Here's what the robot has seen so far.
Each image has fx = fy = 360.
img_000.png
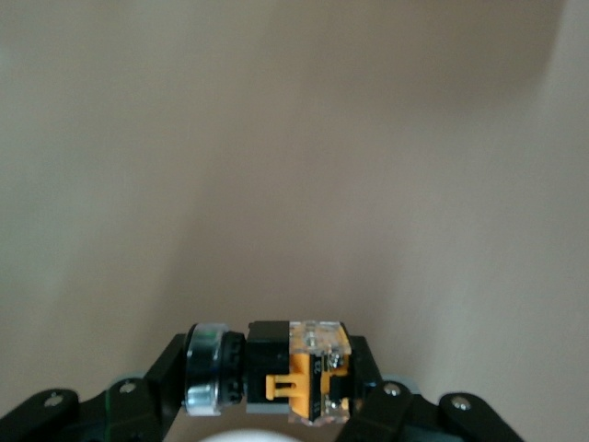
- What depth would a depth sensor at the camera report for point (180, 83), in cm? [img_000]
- about 36.6 cm
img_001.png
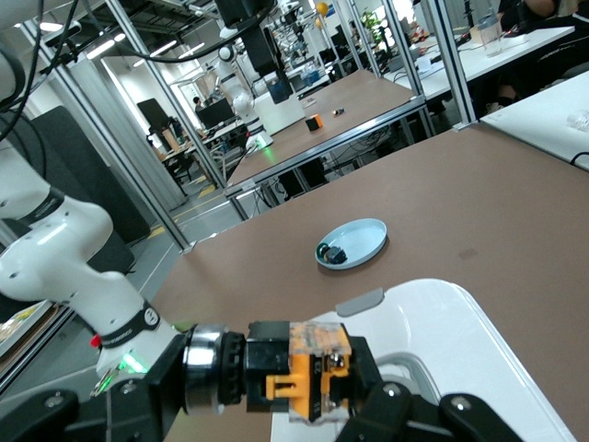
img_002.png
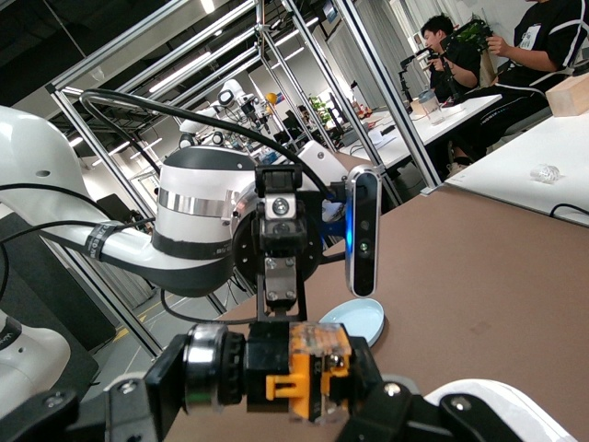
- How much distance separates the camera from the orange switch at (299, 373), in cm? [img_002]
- about 13.3 cm
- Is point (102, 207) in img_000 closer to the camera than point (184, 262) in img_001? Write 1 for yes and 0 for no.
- 1
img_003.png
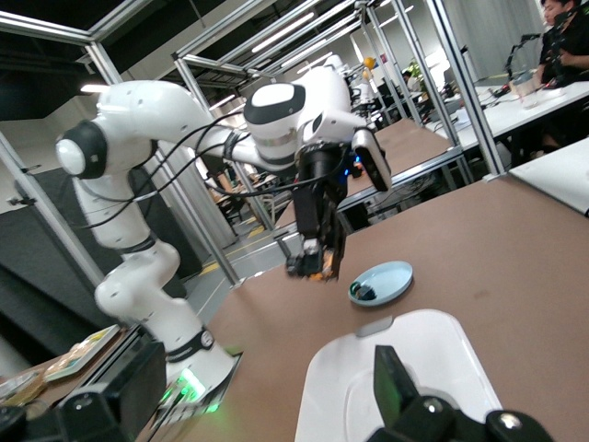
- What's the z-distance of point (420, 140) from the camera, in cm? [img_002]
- about 117.4 cm
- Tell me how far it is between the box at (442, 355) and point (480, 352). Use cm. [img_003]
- about 22.9 cm
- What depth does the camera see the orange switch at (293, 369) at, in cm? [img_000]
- about 13.5 cm
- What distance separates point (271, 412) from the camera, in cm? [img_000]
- about 13.3 cm
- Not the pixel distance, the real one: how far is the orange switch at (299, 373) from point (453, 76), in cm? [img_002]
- about 247.8 cm
